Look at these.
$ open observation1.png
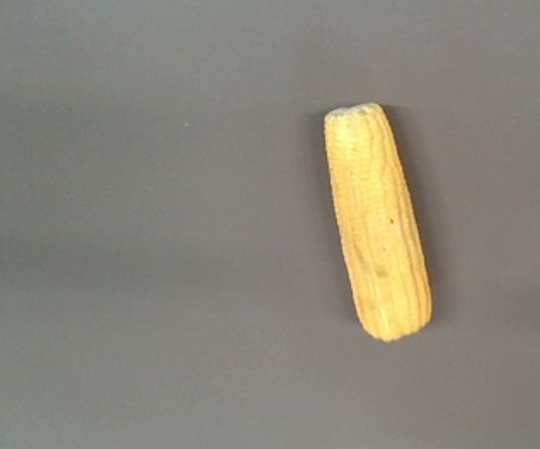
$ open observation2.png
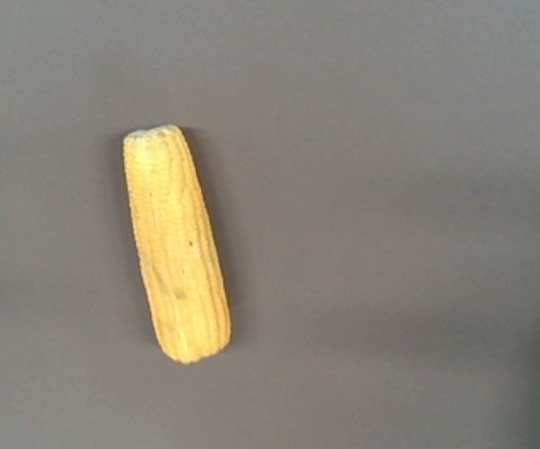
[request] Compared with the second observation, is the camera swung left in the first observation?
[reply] yes
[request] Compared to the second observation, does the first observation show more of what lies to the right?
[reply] no
